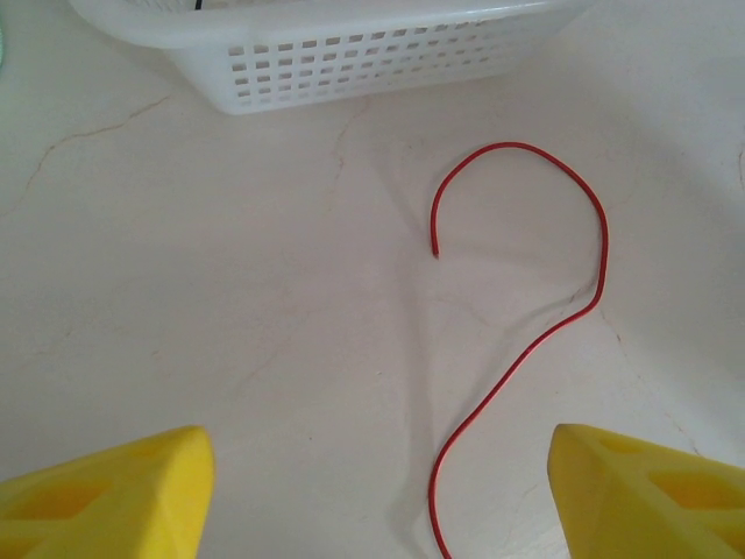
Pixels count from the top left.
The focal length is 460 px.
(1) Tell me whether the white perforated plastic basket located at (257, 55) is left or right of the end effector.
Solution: Left.
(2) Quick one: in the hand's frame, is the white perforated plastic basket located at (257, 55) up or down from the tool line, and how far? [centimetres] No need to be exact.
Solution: Up 7 centimetres.
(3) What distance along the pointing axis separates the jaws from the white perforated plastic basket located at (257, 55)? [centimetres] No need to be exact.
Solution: Roughly 15 centimetres.
